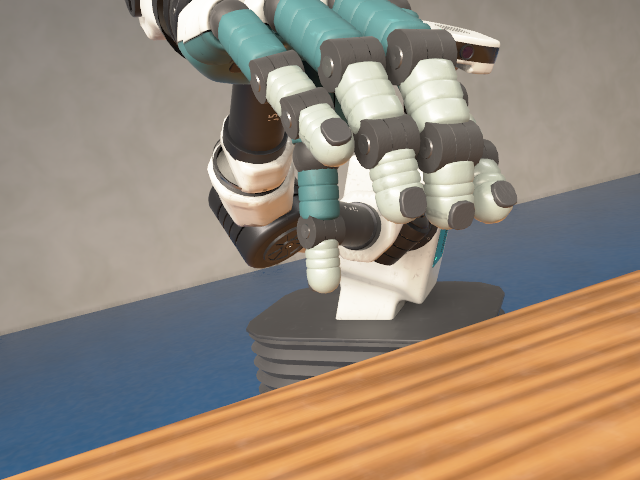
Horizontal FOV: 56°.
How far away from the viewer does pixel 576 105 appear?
630.2cm

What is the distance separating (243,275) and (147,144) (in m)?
1.332

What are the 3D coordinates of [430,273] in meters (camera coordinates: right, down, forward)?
(0.197, 0.060, 1.065)

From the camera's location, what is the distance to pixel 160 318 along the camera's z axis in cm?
421.5

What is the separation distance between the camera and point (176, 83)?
4.777 m

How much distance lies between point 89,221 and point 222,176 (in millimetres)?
4466

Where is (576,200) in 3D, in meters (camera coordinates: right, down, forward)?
(2.505, -0.386, 5.821)

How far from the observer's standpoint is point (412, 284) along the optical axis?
103.8 cm

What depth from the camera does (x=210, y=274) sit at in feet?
16.576

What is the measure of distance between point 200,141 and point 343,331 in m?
4.084

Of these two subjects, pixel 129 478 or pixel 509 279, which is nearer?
pixel 129 478

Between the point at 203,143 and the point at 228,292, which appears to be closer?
the point at 228,292

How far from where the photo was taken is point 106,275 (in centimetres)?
474.3

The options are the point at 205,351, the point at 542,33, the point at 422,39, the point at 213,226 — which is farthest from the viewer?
the point at 542,33

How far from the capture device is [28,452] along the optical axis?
2.515 metres

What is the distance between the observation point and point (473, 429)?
2.107 ft

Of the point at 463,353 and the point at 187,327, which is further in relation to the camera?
the point at 187,327

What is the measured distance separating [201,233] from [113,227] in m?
0.698

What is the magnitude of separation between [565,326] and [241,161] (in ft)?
1.956

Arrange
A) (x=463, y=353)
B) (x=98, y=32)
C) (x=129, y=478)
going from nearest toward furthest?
(x=129, y=478) < (x=463, y=353) < (x=98, y=32)

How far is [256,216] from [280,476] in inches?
10.78

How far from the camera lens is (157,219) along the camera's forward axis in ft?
15.881

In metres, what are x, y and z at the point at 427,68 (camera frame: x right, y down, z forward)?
(0.030, -0.048, 0.168)
